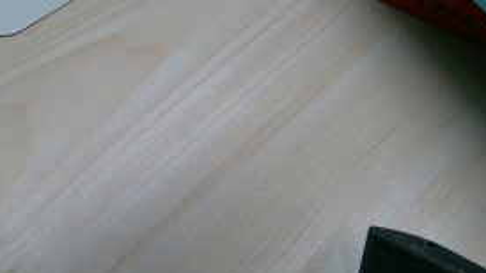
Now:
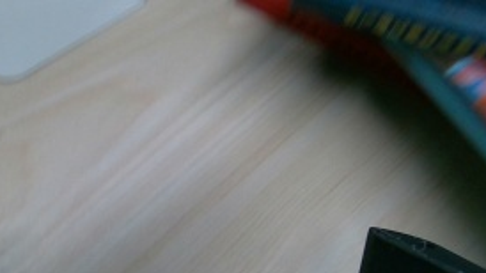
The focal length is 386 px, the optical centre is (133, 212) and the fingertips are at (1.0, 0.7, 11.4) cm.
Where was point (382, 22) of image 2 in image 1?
out of view
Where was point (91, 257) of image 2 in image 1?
[100, 226]
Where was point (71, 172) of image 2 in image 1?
[76, 133]
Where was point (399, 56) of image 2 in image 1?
out of view
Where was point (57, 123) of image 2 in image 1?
[59, 79]
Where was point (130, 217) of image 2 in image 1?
[143, 180]
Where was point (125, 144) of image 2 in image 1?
[136, 100]
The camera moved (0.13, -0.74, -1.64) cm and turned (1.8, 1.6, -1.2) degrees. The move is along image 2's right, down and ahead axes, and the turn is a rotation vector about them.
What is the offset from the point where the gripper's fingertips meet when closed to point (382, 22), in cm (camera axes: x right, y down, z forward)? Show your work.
In image 1: out of view, so can't triangulate
Estimated depth ≈ 13.5 cm
Right of the camera ≈ 8.8 cm
Down from the camera ≈ -6.8 cm
Offset = (right, down, depth) - fingertips = (8.8, -6.8, 13.5) - (1.0, 0.7, 11.4) = (7.8, -7.5, 2.1) cm
Between the fingers? no
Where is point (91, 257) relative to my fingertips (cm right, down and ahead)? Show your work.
In image 1: (100, 226)
Lens distortion: small
With the camera's turn undone = (100, 226) rotated by (-1.8, -1.6, 1.2) degrees = (89, 237)
Shift in y = 237 - 257 = -20 px
Pixels from centre = 237 - 212 = 25 px
Depth = (focal length · move down - pixels from centre · move ahead) / shift = (386 · (-0.74) - 25 · (-1.64)) / (-20) = (-285.64 - (-41)) / (-20) = -244.64 / (-20) = 12.2 cm
Right of the camera = (x - centre x) · depth / focal length = (91 - 133) · 12.2 / 386 = -1.3 cm
Down from the camera = (y - centre y) · depth / focal length = (257 - 212) · 12.2 / 386 = 1.4 cm
Offset = (right, down, depth) - fingertips = (-1.3, 1.4, 12.2) - (1.0, 0.7, 11.4) = (-2.3, 0.7, 0.8) cm
Between the fingers? maybe
